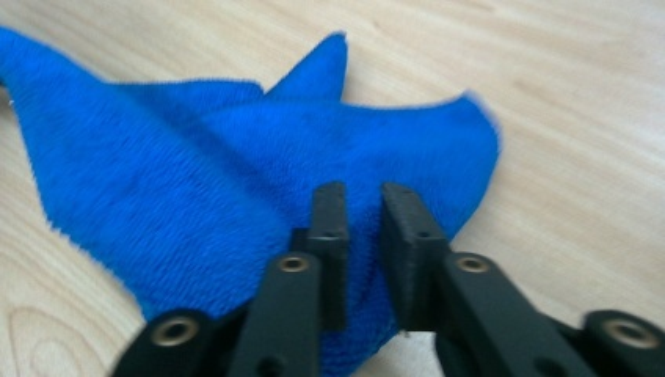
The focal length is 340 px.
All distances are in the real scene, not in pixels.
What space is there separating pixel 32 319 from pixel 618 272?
23.2 centimetres

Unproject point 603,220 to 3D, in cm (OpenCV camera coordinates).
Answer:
(11.4, 1.3, 14.2)

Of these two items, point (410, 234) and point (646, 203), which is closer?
point (410, 234)

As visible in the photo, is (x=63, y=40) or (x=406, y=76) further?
(x=63, y=40)

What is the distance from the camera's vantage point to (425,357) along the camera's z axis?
12.1 centimetres

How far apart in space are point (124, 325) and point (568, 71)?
246 millimetres

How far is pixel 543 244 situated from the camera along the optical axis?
0.138 m

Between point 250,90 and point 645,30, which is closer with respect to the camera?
point 250,90

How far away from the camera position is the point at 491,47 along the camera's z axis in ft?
0.641

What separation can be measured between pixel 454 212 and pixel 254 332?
3.43 inches

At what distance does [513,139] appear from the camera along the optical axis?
16.4cm

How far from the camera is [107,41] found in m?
0.219

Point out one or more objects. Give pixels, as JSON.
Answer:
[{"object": "cloth", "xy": [195, 172]}]

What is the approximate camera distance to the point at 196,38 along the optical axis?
215 mm

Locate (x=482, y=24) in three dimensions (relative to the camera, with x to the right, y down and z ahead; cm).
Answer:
(9.2, -10.1, 20.6)

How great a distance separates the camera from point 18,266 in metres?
0.147

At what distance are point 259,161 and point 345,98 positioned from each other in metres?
0.068

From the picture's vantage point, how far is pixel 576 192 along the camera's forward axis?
0.487 feet
